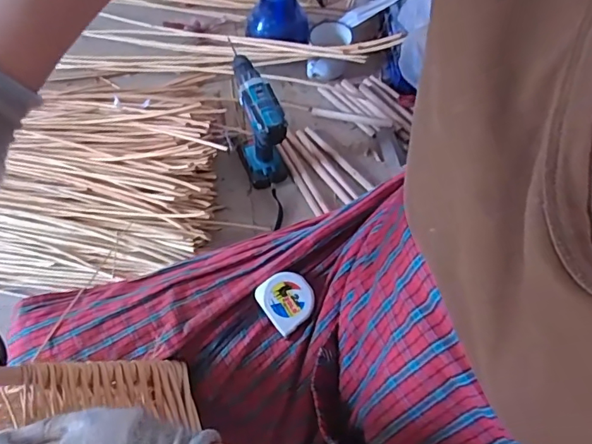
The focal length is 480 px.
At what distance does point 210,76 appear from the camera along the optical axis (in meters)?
1.078

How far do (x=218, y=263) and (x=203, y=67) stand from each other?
2.237 feet

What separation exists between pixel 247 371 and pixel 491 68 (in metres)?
0.355

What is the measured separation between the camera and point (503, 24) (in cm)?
22.3

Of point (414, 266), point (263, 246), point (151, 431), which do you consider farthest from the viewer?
point (263, 246)

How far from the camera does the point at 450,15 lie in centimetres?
23.7

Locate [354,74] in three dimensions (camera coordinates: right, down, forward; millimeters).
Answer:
(126, -331, 1105)

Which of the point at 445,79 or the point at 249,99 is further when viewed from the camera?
the point at 249,99

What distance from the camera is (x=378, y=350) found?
1.322 feet

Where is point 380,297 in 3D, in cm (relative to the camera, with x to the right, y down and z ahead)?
(6.6, 6.1, 40.4)

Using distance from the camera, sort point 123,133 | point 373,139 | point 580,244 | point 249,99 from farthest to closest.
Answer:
point 373,139
point 123,133
point 249,99
point 580,244

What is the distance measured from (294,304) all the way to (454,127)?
0.267 meters

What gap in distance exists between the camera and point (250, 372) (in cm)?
47.7

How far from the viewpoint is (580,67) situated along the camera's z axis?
0.208 metres

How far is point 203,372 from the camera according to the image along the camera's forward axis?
1.561 feet

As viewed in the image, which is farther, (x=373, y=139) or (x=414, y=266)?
(x=373, y=139)

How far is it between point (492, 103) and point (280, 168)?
0.732m

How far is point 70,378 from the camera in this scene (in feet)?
1.246

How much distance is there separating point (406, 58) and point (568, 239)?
74.5cm

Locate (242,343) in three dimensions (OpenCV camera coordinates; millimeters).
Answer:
(-54, 120, 477)

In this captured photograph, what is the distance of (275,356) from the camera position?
47.6 cm

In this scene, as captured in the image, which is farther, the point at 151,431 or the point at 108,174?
the point at 108,174

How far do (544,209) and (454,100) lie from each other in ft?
0.216
